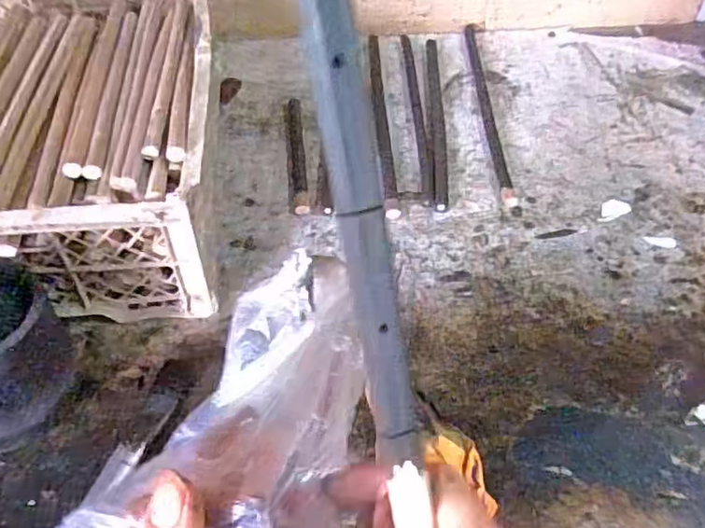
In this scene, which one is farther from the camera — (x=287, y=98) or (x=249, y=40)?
(x=249, y=40)

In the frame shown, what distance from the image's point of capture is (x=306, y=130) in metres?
0.730

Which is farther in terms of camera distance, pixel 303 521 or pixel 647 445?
pixel 647 445

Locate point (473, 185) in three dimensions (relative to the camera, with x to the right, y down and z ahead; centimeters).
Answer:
(13.3, -8.6, 66.7)

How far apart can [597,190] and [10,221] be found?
0.549 metres

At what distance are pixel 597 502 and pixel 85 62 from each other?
61.6 centimetres

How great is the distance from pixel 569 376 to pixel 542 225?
0.179m

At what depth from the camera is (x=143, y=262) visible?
517 millimetres

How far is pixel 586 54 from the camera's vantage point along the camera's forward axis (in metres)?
0.825

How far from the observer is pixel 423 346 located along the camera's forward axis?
54.2 cm

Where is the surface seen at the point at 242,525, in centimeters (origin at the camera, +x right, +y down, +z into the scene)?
(-4.0, 9.7, 23.1)

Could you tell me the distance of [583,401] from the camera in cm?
49.6

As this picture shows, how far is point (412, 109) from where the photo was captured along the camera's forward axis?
75.1 cm

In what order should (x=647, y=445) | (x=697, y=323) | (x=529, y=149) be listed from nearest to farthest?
(x=647, y=445) → (x=697, y=323) → (x=529, y=149)

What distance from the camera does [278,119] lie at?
744 millimetres

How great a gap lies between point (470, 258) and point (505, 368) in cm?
12.4

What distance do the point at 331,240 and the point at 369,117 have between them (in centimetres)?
19.7

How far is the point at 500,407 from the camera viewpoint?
0.498 m

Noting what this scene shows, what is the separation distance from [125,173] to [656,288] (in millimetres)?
483

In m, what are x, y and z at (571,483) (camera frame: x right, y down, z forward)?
(0.164, 0.165, 0.452)

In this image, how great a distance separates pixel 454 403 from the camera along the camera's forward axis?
1.645 feet

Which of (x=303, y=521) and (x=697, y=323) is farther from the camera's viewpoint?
(x=697, y=323)

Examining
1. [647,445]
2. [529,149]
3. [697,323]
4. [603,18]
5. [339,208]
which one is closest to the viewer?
[647,445]
